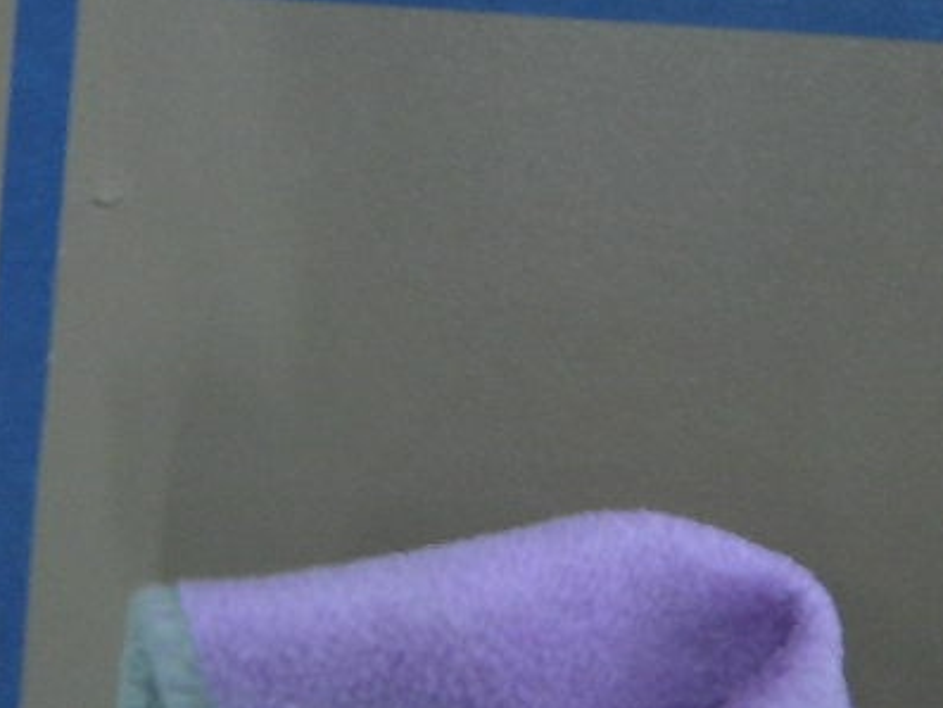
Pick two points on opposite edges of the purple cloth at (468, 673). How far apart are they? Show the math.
Real size ≈ 8.6 cm
Edges: (203, 673), (842, 673)
Apparent size = 842 − 203 = 639 px
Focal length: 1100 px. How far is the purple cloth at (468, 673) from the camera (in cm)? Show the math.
Depth = focal length × real size / apparent size = 1100 × 8.6 / 639 = 14.8 cm
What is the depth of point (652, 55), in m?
0.162
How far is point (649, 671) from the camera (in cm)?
15.0
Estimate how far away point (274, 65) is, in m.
0.167
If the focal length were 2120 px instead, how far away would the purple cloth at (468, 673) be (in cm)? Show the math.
Depth = focal length × real size / apparent size = 2120 × 8.6 / 639 = 28.5 cm
